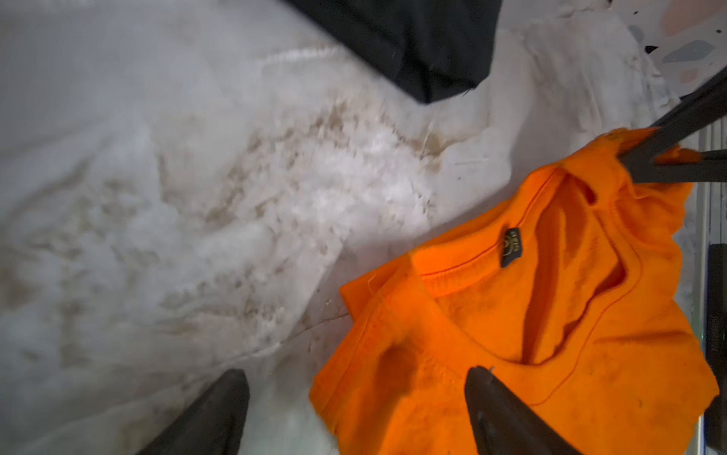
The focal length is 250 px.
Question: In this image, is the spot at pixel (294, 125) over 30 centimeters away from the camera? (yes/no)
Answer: No

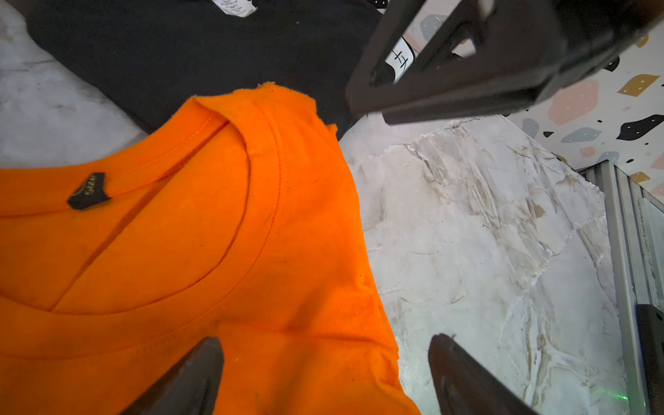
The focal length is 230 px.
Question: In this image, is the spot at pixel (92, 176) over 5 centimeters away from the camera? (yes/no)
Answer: Yes

